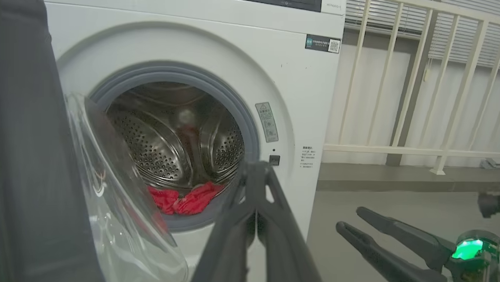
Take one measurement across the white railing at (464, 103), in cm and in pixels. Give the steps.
Actual size ≈ 90.8 cm
Edges: (454, 156), (483, 12)
Apparent size = √((483 - 454)² + (156 - 12)²) = 147 px
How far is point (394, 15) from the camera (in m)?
1.42
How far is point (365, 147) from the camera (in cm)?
162.7
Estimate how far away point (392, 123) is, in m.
1.77
